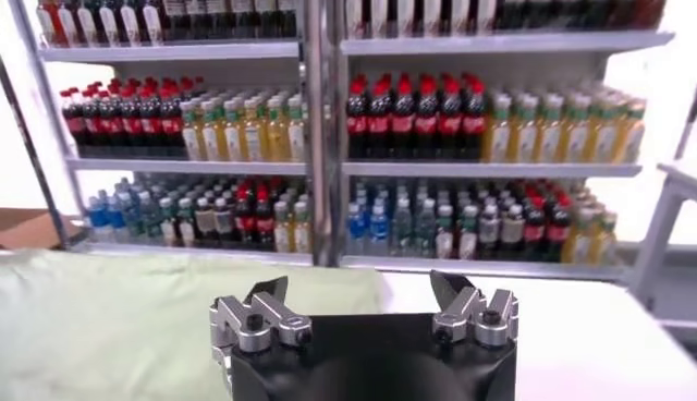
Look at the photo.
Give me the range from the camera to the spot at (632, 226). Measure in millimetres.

Depth: 1541mm.

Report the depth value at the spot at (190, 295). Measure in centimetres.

42.8cm or so.

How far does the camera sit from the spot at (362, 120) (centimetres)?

Its depth is about 109.9cm.

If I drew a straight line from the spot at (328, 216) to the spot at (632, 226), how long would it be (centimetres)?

I get 134.6cm.

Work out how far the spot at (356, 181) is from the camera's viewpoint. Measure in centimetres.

Estimated at 136.5cm.

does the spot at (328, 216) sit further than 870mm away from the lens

Yes.

